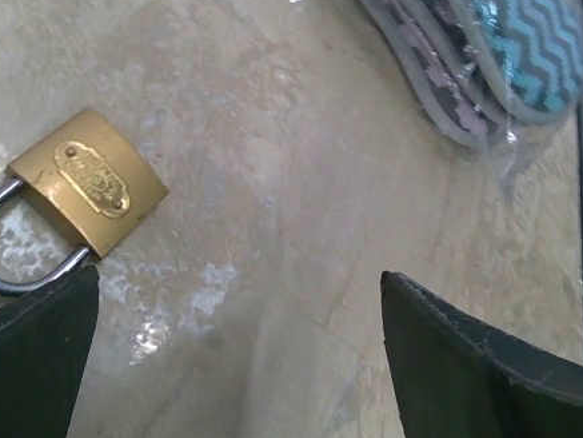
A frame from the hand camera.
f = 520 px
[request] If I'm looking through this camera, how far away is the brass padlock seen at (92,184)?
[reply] 14.7 cm.
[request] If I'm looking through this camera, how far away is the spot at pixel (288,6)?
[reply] 23.4 cm.
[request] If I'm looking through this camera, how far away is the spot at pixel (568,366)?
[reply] 8.9 cm.
